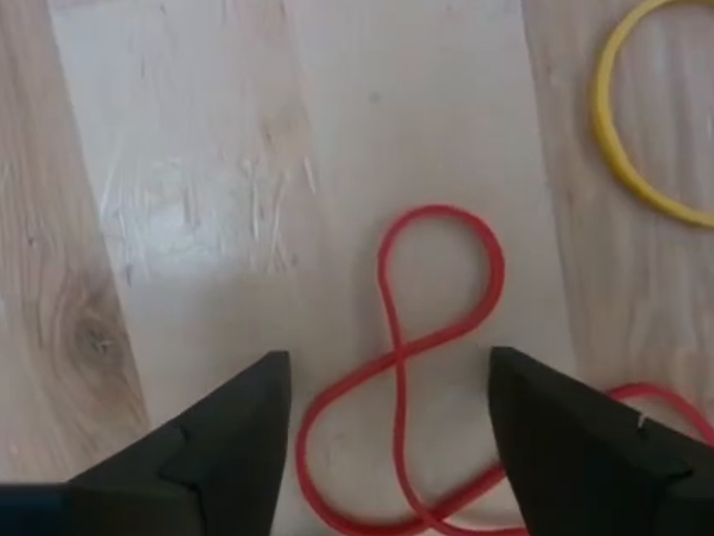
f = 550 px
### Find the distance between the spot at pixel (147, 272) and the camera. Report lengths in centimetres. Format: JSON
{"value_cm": 10.1}

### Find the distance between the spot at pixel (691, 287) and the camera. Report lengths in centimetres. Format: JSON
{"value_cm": 10.1}

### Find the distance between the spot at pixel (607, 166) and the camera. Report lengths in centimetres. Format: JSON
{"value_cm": 9.9}

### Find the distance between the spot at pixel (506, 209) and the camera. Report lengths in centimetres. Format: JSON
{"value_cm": 10.0}

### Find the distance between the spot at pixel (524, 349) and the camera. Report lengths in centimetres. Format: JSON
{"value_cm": 10.3}

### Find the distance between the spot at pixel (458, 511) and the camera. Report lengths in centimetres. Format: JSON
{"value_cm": 10.7}

